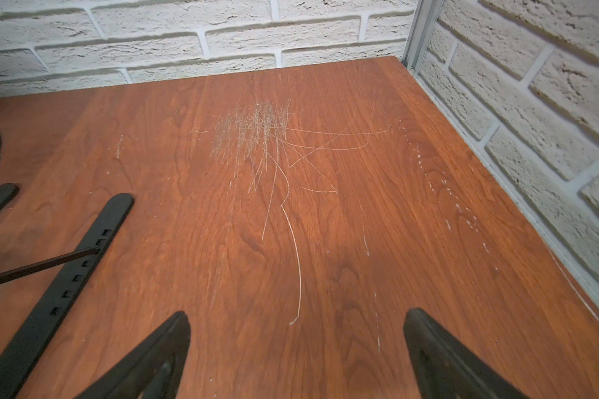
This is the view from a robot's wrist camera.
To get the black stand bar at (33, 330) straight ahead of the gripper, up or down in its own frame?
For pointing at the black stand bar at (33, 330), the required vertical shift in gripper coordinates is down.
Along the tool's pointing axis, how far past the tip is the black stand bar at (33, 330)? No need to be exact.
Along where the gripper points, the separation between its tips and the black stand bar at (33, 330) is 6 centimeters.
